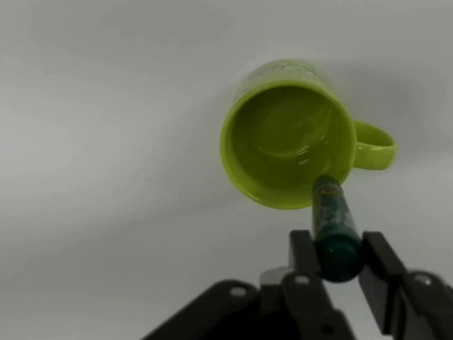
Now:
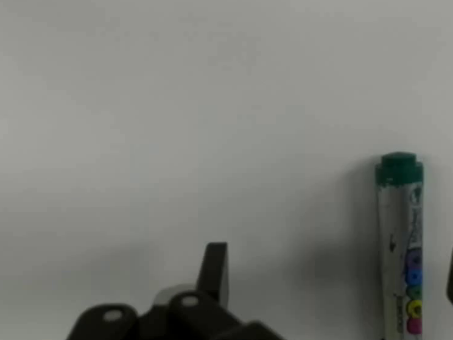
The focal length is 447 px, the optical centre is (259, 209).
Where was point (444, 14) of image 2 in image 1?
out of view
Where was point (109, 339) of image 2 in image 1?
on the gripper
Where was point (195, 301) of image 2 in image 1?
on the gripper
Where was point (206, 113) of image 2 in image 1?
out of view
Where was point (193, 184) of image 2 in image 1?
out of view
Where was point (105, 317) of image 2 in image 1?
on the gripper
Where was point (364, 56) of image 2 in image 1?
out of view
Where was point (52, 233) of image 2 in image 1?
out of view
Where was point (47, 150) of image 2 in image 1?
out of view
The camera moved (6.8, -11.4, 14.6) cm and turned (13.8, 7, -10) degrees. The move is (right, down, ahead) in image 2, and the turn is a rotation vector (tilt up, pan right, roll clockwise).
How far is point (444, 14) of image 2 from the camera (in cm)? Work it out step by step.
Match in image 1: out of view, so can't triangulate
Estimated depth ≈ 17.9 cm
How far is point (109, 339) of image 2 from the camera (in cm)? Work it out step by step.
Match in image 1: it moves with the camera, so can't triangulate
Estimated depth ≈ 10.1 cm
